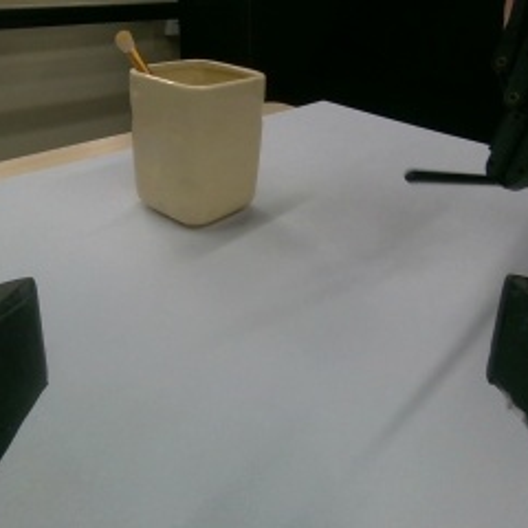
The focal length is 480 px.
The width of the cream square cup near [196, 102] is 9.9 cm.
